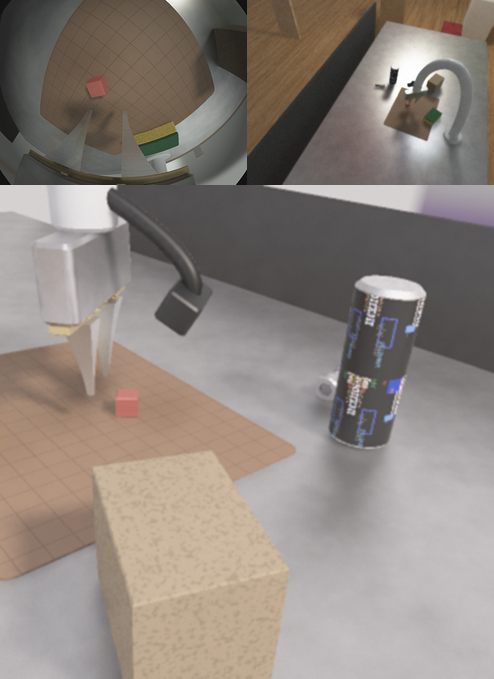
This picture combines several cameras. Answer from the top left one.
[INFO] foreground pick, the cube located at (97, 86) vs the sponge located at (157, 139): The cube.
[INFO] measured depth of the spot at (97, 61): 9.6 centimeters.
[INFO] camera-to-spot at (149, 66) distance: 9.8 centimeters.
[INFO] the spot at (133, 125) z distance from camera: 15.0 centimeters.
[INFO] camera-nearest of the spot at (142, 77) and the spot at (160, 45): The spot at (160, 45).
